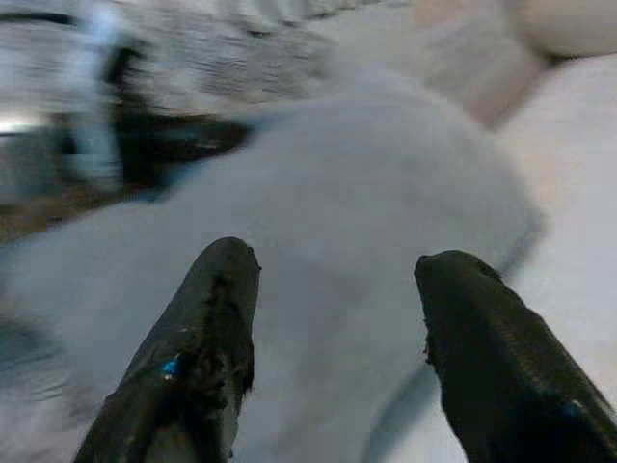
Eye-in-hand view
How far away does pixel (58, 379) sit from the point where this was shot? The camera is separated from pixel (58, 379) by 244mm.
From where this photo was taken, how far away is pixel (434, 296)? Pixel (434, 296) lies at roughly 88mm from the camera.
which of pixel (52, 411) and pixel (205, 360) does the camera see from farther away Measured from the camera, the farther of pixel (52, 411) and pixel (205, 360) is pixel (52, 411).
Let me know the depth of pixel (328, 63). Pixel (328, 63) lies at roughly 444mm from the camera.
Which one is more distant from the lens: pixel (522, 267) or pixel (80, 427)? Comparing pixel (80, 427) and pixel (522, 267), the more distant object is pixel (522, 267).
For the log: distance between pixel (522, 267) and pixel (80, 427)? distance from pixel (522, 267) to pixel (80, 427) is roughly 364mm
